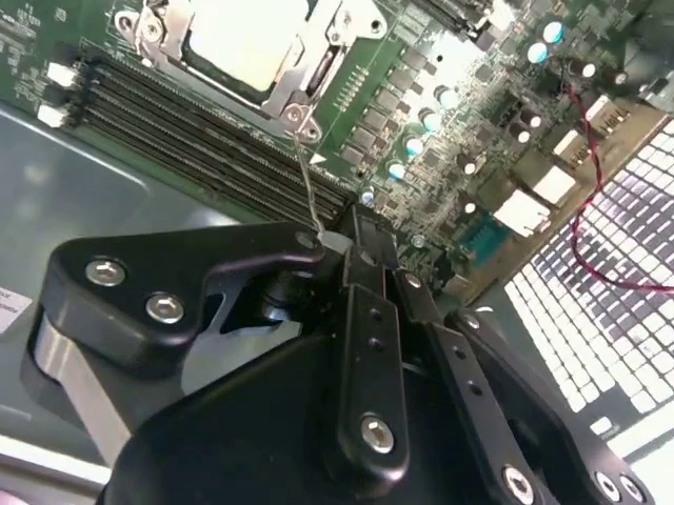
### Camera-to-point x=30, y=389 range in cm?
8.1

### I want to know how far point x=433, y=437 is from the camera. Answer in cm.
7.7

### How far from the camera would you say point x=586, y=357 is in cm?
15.3

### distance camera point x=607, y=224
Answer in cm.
17.1

